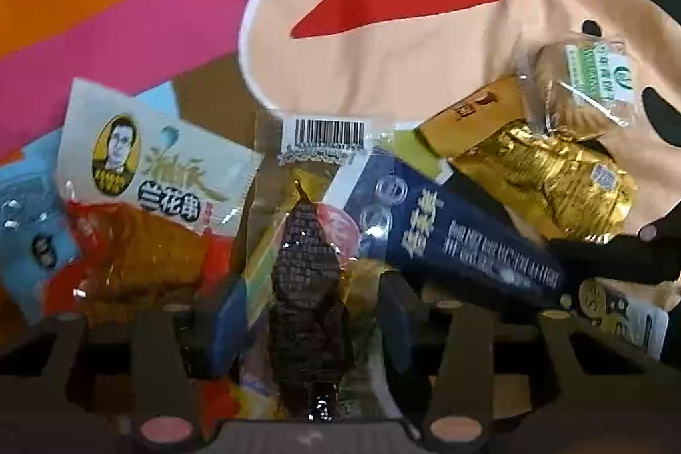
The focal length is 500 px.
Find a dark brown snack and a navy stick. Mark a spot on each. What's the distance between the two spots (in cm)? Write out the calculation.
Dark brown snack: pixel (308, 283), depth ~ 15.8 cm
Navy stick: pixel (454, 244), depth ~ 17.4 cm
Gap across the image ~ 5.4 cm
Depth gap = 17.4 - 15.8 = 1.6 cm
Total distance = sqrt(gap across the image**2 + depth gap**2) = sqrt(5.4**2 + 1.6**2) = 5.6 cm
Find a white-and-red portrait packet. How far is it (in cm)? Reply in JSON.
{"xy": [149, 198], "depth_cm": 15.6}
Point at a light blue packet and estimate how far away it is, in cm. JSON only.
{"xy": [14, 217], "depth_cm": 13.0}
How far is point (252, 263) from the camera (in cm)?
16.2
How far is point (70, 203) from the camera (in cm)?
14.2
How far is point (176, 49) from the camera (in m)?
0.181
